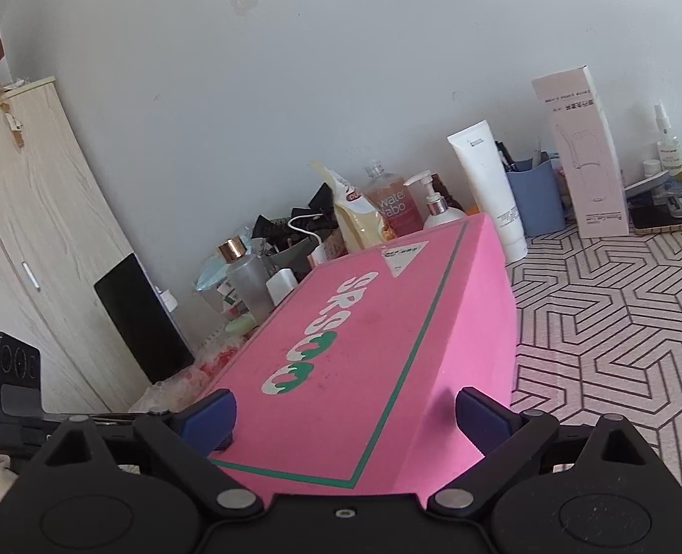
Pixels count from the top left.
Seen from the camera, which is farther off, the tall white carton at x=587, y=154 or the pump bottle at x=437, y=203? the pump bottle
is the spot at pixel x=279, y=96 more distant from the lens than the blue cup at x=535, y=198 yes
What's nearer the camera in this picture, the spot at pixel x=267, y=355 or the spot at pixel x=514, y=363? the spot at pixel x=267, y=355
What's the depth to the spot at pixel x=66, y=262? 0.841 metres
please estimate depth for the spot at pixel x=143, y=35 0.643 metres
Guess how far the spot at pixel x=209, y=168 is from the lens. 0.764 metres
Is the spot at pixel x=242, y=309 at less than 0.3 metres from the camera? no
